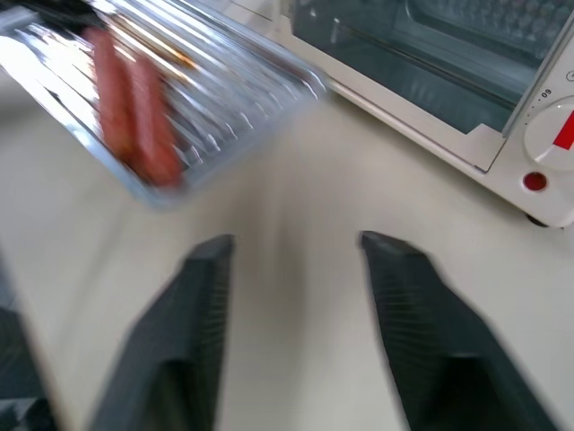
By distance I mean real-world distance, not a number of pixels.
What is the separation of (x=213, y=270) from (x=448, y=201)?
0.797 ft

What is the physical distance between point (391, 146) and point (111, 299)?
25.6 cm

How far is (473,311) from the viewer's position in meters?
0.065

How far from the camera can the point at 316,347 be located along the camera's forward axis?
18.8 cm

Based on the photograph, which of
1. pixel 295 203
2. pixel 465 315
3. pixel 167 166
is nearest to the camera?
pixel 465 315

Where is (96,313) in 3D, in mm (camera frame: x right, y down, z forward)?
(-109, 58, 206)

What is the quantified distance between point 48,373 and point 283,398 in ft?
0.405

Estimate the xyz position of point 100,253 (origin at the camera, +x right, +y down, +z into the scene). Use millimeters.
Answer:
(-123, 26, 236)

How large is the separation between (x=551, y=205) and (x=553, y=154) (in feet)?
0.110

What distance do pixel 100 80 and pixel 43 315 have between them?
142 mm

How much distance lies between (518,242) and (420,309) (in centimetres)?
22.3

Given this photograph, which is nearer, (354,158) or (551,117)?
(551,117)

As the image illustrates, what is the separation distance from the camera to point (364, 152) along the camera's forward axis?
12.44 inches

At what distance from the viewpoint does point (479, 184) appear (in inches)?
11.04

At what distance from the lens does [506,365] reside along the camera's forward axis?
6.0cm

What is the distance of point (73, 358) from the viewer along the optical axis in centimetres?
18.9

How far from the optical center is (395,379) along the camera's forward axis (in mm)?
77

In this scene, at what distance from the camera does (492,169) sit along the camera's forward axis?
0.244m

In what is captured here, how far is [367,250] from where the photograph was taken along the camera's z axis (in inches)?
3.71

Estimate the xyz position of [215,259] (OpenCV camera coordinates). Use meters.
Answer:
(-0.014, 0.010, 0.077)

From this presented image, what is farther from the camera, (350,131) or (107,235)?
(350,131)

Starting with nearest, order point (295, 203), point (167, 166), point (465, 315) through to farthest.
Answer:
point (465, 315), point (167, 166), point (295, 203)

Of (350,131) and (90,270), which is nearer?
(90,270)
